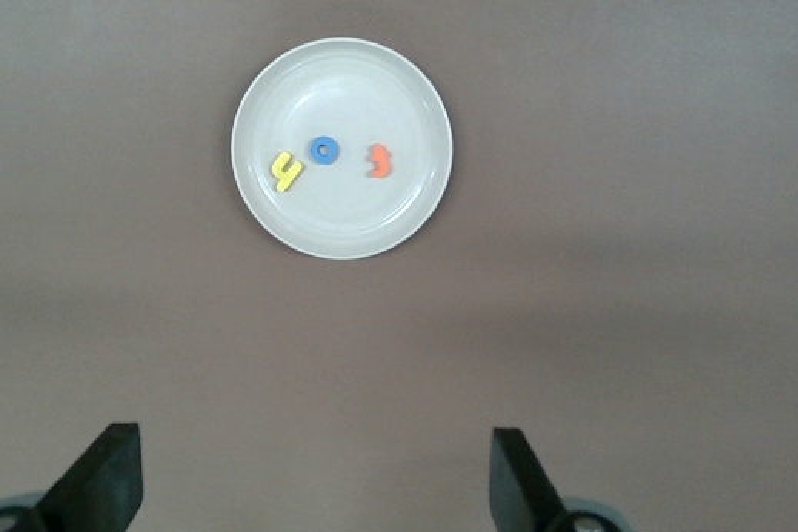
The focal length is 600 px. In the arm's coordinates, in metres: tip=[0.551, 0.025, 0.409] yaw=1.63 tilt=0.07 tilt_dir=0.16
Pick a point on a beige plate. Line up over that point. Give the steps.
Beige plate: pixel (343, 228)
Going straight down, the gripper lands at: (341, 208)
Offset right in the image ~ 0.002 m
Offset up in the image ~ -0.018 m
Image right, in the arm's axes = (cos(yaw), sin(yaw)) = (cos(1.63), sin(1.63)) = (-0.059, 0.998)
Image up, in the arm's axes = (-sin(yaw), cos(yaw)) = (-0.998, -0.059)
Move = offset right * image right + offset up * image up = 0.002 * (-0.059, 0.998) + (-0.018) * (-0.998, -0.059) = (0.018, 0.003) m
Goal = tip + move = (0.551, 0.025) + (0.018, 0.003) = (0.569, 0.028) m
Length of the move = sqrt(0.018**2 + 0.003**2) = 0.018 m
Lined up to begin with (within 0.02 m)? 0.018 < 0.02, so yes
